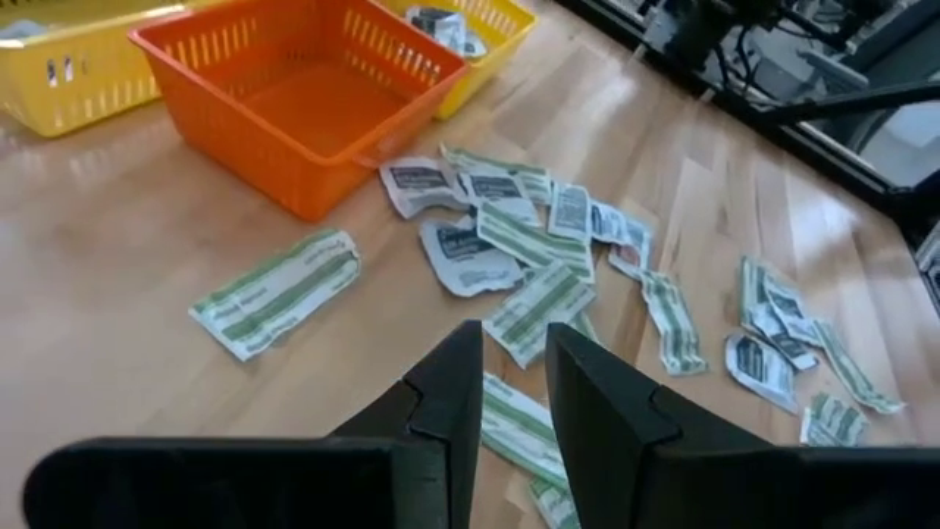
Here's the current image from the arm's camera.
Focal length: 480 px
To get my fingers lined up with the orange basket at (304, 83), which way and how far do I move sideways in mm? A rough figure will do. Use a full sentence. The off-center distance of the orange basket from the gripper centerline is 125 mm left.
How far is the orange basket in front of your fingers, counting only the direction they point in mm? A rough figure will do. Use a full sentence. For the fingertips to be even with the orange basket, the arm must advance 246 mm.
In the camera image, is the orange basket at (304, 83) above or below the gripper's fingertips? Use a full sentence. In the camera image, the orange basket at (304, 83) is above the gripper's fingertips.
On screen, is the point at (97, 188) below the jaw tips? No.
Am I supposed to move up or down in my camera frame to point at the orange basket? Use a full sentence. For pointing at the orange basket, the required shift in the wrist image is up.
